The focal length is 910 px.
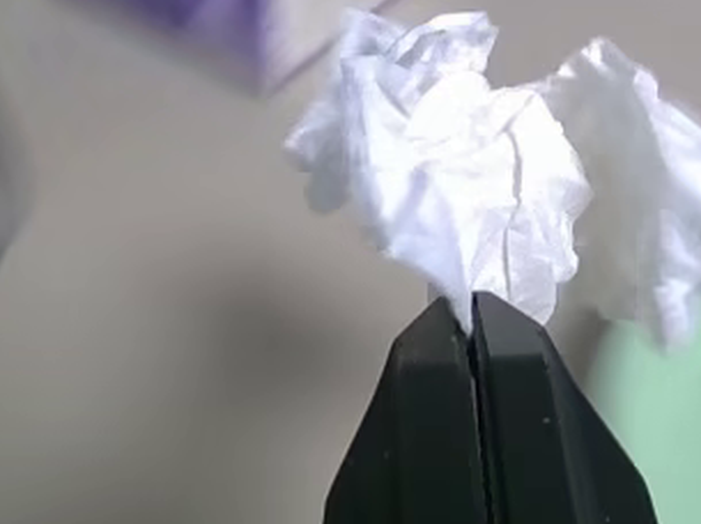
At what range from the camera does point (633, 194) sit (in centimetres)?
14.4

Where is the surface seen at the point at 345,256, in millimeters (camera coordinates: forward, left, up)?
(277, 1, 2)

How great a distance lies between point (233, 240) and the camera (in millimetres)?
280

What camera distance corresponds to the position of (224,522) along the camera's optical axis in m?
0.215

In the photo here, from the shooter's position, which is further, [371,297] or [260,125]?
[260,125]

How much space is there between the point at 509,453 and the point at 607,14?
0.317m

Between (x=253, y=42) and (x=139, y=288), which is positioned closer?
(x=139, y=288)

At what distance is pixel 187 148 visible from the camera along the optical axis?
1.016ft

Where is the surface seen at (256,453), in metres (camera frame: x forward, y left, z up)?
(0.228, 0.023, -0.048)

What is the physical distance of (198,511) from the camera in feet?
0.713

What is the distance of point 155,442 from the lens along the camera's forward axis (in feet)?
0.755

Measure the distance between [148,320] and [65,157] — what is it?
0.078 metres

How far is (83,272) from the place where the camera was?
270mm

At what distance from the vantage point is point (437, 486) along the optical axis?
9.1 centimetres

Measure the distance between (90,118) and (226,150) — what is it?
0.166 ft

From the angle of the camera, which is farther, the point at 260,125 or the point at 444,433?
the point at 260,125

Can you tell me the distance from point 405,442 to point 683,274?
0.222 ft
